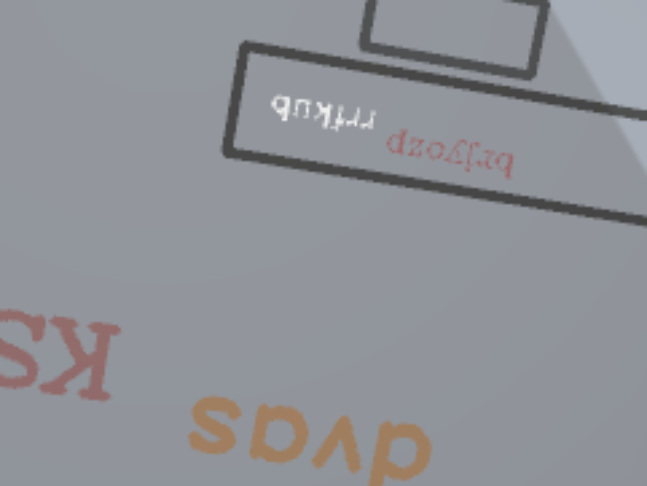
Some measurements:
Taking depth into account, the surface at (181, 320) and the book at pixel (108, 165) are 2.2 cm apart.
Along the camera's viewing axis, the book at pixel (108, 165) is 17.7 cm out.
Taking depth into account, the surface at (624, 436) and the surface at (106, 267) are 7.1 cm apart.
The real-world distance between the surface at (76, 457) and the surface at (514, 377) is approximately 5.7 cm.
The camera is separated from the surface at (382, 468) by 18.8 cm.
